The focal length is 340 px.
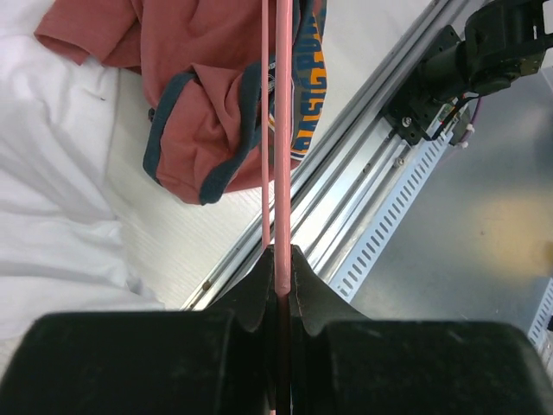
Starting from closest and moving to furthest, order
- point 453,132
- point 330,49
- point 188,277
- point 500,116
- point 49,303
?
point 49,303 < point 188,277 < point 330,49 < point 453,132 < point 500,116

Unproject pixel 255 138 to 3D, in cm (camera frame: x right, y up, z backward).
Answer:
(-1.9, 5.2, -25.6)

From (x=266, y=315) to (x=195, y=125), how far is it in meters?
0.193

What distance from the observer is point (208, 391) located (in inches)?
1.19

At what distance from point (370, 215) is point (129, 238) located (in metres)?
0.277

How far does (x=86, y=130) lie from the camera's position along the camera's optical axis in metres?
0.280

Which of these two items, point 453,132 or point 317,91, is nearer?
point 317,91

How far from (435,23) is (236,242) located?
440 mm

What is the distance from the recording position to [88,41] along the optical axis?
252 millimetres

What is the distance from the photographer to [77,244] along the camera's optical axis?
0.233 m

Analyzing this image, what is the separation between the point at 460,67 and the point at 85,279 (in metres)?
0.452

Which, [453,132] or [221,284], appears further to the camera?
[453,132]

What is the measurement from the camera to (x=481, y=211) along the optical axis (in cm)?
52.1

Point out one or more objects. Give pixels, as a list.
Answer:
- pink hanger (282, 130)

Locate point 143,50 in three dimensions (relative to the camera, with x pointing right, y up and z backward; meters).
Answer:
(-0.105, 0.121, -0.257)

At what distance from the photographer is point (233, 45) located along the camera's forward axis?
0.276 m

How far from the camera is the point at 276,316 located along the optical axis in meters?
0.081

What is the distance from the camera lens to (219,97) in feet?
0.788
